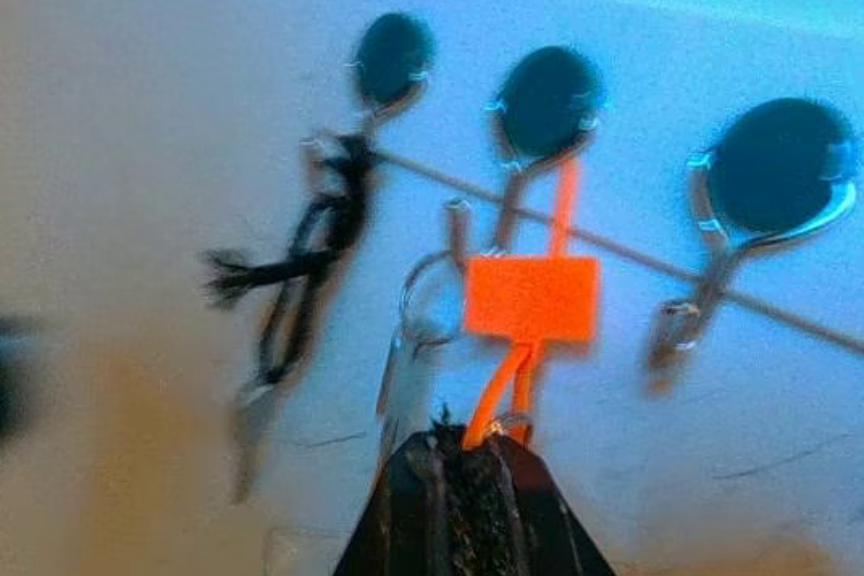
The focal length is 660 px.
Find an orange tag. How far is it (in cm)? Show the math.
Location: (535, 299)
Edges: (465, 300), (596, 300)
Size in pixels = 596 - 465 = 131 px
Physical size ≈ 2.4 cm
Distance from the camera = focal length · physical size / size in pixels = 660 · 2.4 / 131 = 12.1 cm
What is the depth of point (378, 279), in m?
0.15
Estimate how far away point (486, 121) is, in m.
0.13
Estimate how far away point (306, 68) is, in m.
0.16
